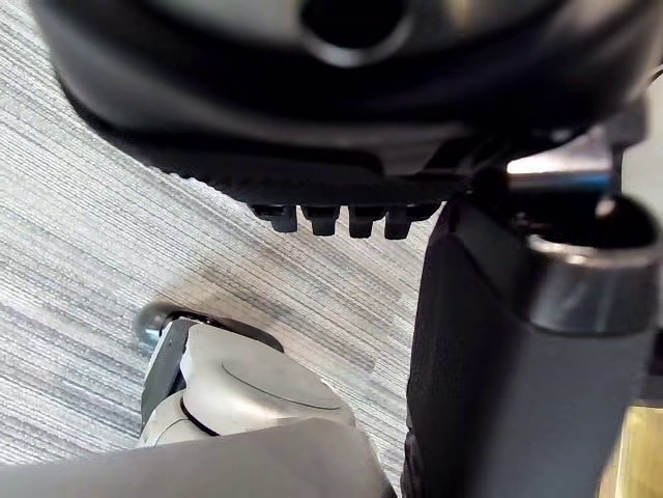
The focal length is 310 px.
Pixel [194, 51] vs pixel [17, 452]: is the first one nearer the camera? Write 1 for yes and 0 for no.
1
Pixel [165, 315] vs pixel [148, 45]: is the first one nearer the camera? Write 1 for yes and 0 for no.
0
Pixel [536, 412] vs pixel [58, 94]: is the first one nearer the camera? Write 1 for yes and 0 for no.
1
